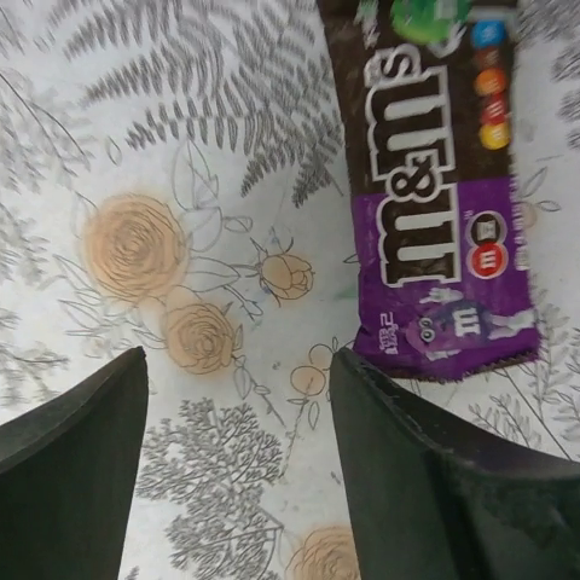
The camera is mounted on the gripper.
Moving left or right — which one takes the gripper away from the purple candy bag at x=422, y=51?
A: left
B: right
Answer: A
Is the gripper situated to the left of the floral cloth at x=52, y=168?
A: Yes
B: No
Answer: B
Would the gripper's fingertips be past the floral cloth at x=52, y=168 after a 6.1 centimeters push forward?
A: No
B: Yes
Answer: A
